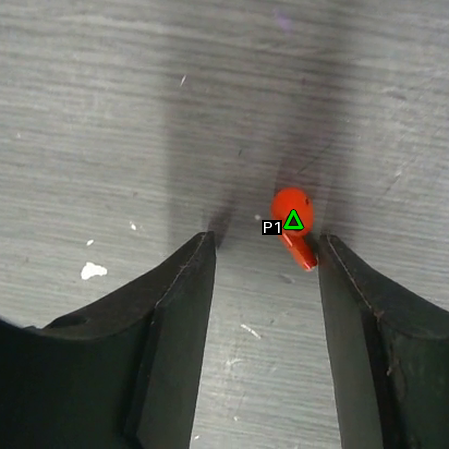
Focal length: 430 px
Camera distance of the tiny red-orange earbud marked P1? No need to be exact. 14 centimeters
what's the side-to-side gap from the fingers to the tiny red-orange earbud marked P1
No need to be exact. right 1 centimeter
